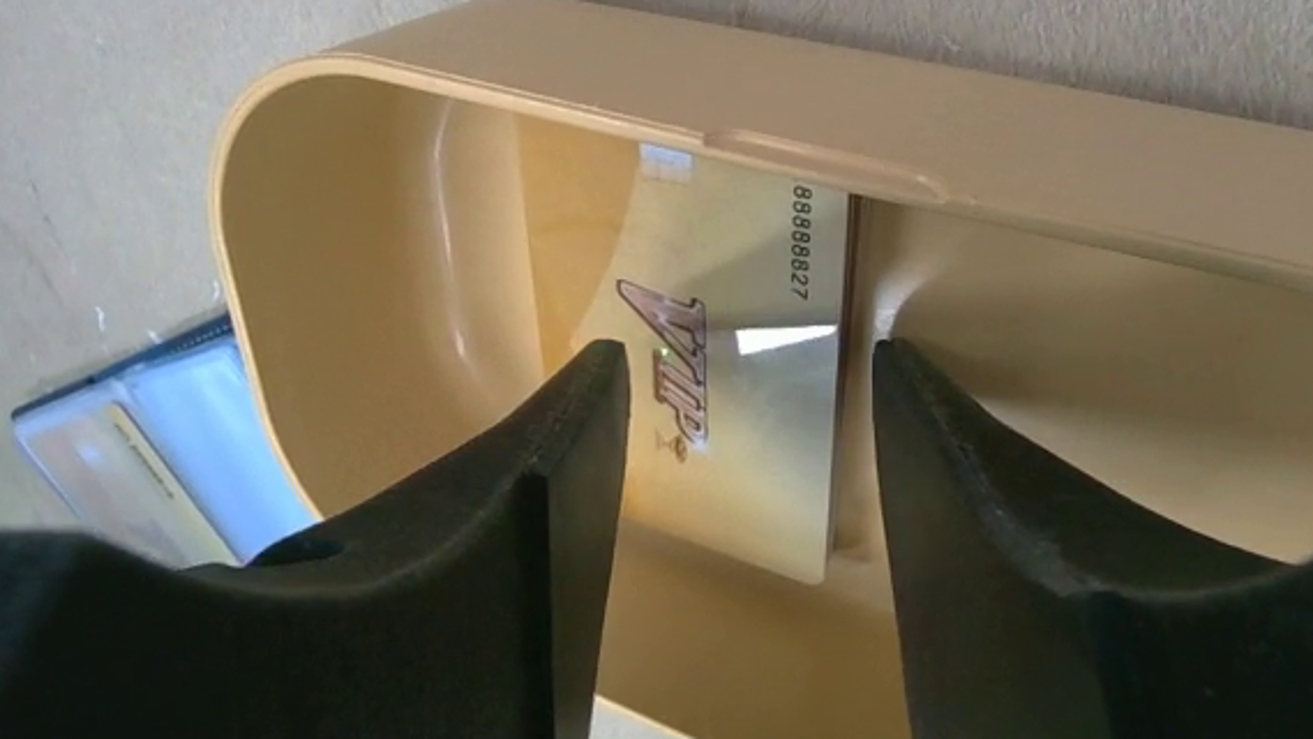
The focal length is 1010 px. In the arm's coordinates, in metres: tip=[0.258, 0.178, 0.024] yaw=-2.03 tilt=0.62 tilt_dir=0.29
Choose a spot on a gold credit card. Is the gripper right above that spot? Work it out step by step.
Gold credit card: pixel (698, 241)
Where the gripper would land: (755, 356)
Offset right in the picture ~ -0.009 m
Offset up in the picture ~ 0.018 m
Picture right, in the arm's axes = (cos(yaw), sin(yaw)) = (cos(-2.03), sin(-2.03)) = (-0.443, -0.896)
Picture up, in the arm's axes = (-sin(yaw), cos(yaw)) = (0.896, -0.443)
Move = offset right * picture right + offset up * picture up = -0.009 * (-0.443, -0.896) + 0.018 * (0.896, -0.443) = (0.020, 0.000) m
Target = tip + move = (0.258, 0.178) + (0.020, 0.000) = (0.278, 0.178) m
Distance to move = sqrt(0.020**2 + 0.000**2) = 0.02000 m
Lined up (within 0.02 m)? 0.02000 >= 0.02, so no
